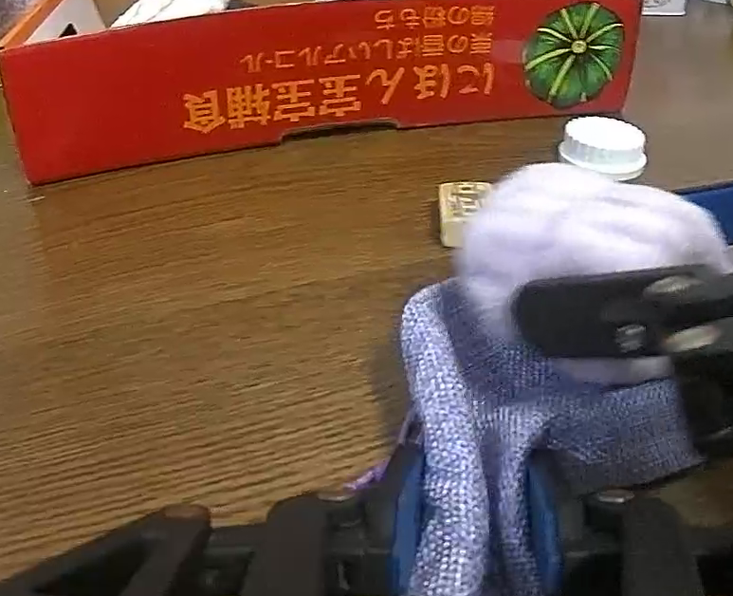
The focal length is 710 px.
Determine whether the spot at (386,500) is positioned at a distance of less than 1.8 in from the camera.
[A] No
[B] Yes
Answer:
[A] No
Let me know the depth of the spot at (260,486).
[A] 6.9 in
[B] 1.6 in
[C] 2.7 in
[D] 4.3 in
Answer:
[A] 6.9 in
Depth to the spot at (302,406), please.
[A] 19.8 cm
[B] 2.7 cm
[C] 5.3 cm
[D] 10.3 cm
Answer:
[A] 19.8 cm
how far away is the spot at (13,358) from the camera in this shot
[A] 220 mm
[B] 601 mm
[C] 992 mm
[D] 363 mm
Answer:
[A] 220 mm
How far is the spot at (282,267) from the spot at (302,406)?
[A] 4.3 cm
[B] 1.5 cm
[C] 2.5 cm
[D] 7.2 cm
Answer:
[D] 7.2 cm
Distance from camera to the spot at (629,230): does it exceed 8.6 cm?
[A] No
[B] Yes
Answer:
[B] Yes
